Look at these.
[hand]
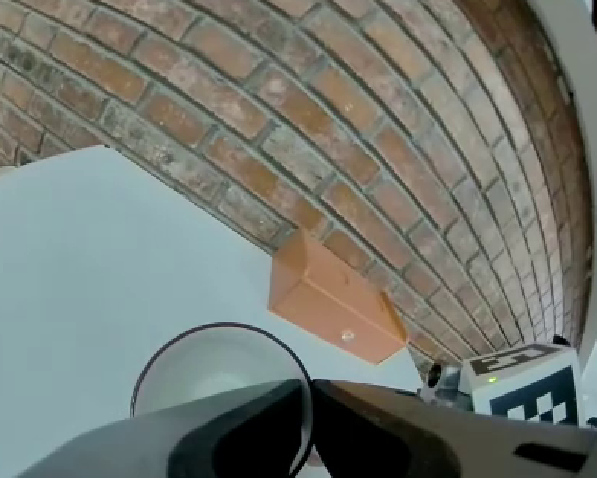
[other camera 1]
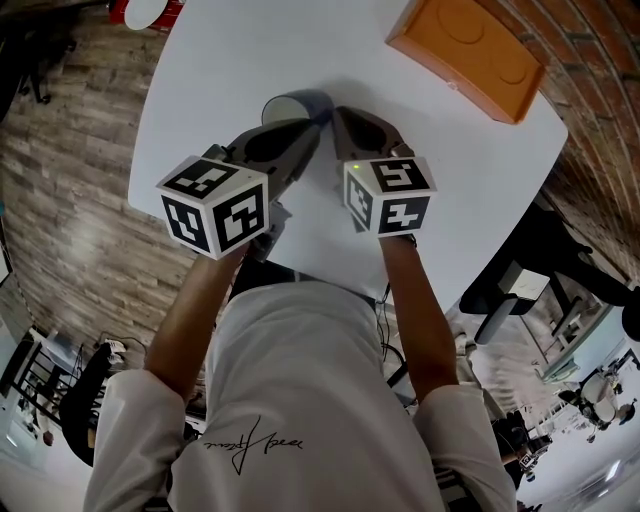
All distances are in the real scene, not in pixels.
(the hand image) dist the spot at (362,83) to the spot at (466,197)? approx. 10.8 in
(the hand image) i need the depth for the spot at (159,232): approx. 10.0 in
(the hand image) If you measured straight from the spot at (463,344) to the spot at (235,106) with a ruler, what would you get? approx. 32.8 in
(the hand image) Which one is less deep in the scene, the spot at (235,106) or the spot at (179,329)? the spot at (179,329)
